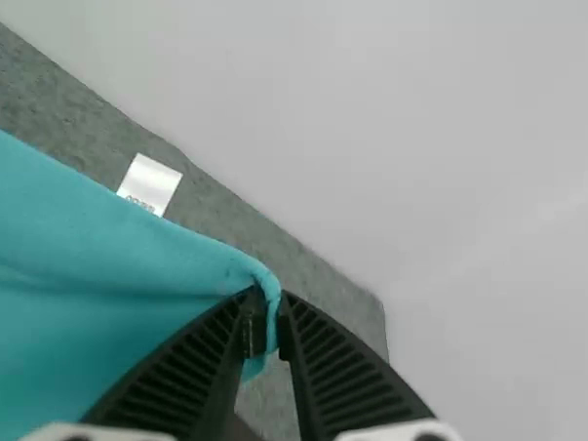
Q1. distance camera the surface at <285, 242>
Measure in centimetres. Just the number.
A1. 56.6

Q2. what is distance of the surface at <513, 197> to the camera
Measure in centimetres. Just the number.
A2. 53.2

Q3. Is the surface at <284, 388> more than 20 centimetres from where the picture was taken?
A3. yes

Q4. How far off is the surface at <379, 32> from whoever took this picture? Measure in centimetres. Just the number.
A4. 42.3

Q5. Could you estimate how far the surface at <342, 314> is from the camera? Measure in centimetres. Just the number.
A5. 58.0

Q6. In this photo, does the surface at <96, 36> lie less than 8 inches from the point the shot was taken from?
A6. no

